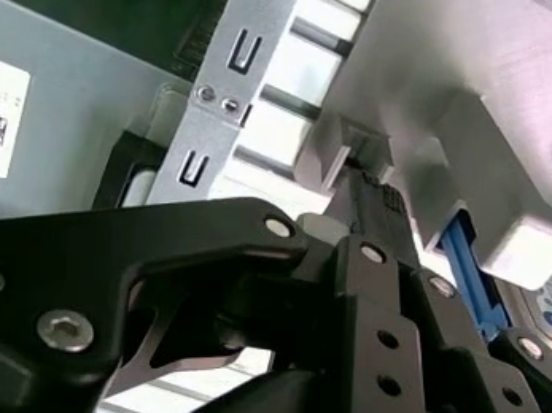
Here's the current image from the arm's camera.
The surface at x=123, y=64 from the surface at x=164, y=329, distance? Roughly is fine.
About 11 centimetres
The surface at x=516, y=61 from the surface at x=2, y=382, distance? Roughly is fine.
About 32 centimetres
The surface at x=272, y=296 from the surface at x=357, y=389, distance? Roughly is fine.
About 4 centimetres
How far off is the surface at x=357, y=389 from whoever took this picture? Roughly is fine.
About 8 centimetres
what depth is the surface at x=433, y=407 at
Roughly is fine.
About 10 centimetres
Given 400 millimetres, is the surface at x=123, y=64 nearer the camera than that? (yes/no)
Yes
